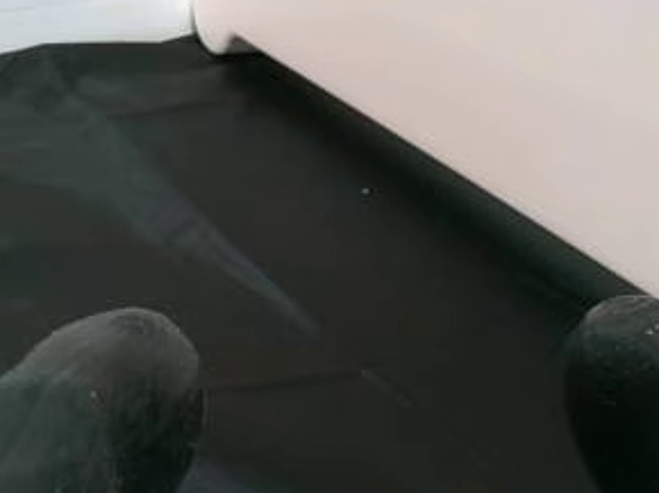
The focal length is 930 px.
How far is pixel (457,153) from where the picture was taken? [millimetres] 378
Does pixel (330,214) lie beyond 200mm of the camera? yes
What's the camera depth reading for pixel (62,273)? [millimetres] 335
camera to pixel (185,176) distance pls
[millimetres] 413
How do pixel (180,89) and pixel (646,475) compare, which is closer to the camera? pixel (646,475)
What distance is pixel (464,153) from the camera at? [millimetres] 375
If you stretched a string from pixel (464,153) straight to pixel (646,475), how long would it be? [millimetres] 299
